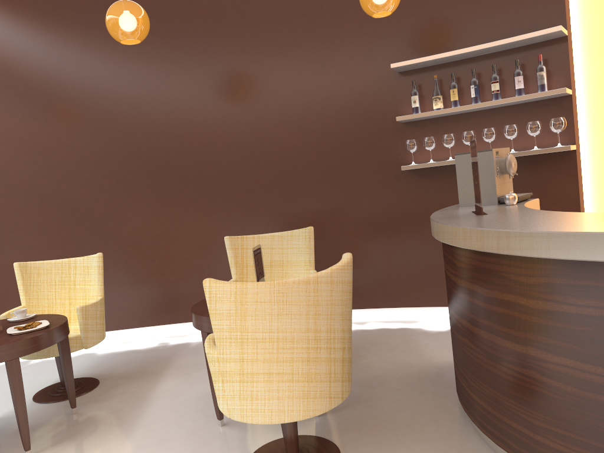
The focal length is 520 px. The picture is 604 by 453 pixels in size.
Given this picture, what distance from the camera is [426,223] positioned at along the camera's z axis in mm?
4728

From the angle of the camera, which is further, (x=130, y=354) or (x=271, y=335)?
(x=130, y=354)

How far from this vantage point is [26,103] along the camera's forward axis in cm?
516

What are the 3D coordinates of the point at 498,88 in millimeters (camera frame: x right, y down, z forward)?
(1569, -1098, 4171)

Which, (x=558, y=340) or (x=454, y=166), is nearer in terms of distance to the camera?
(x=558, y=340)

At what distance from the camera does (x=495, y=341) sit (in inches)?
89.7

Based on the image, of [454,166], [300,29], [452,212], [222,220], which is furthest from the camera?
[222,220]

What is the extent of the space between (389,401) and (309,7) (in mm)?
3532

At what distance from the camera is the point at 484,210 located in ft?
9.64

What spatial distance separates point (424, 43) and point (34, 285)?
3.84 m

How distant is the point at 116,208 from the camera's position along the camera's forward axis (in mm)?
5251

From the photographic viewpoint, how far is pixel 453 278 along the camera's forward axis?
2.66 meters

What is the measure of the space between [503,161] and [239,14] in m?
3.02

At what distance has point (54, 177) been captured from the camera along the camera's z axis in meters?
5.22

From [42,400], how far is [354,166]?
321 centimetres

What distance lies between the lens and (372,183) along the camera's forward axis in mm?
4858

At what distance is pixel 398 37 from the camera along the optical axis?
4.61 m

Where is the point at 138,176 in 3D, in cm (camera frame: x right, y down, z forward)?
(-163, -50, 521)

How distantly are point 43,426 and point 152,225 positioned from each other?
7.45 feet

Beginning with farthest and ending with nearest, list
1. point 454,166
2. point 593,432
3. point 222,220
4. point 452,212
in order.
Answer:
1. point 222,220
2. point 454,166
3. point 452,212
4. point 593,432

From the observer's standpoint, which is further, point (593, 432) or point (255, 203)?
point (255, 203)

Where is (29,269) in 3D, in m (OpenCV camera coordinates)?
(-2.19, 0.34, 4.21)

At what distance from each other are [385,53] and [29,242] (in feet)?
12.9
